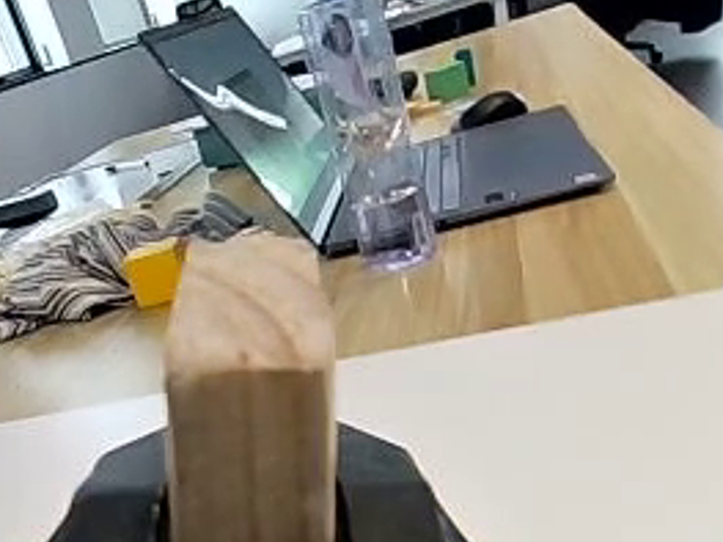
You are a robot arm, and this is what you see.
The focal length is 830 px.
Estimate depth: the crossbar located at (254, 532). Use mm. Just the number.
65

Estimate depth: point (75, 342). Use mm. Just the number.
684

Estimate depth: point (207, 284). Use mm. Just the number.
75

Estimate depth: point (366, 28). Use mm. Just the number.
617

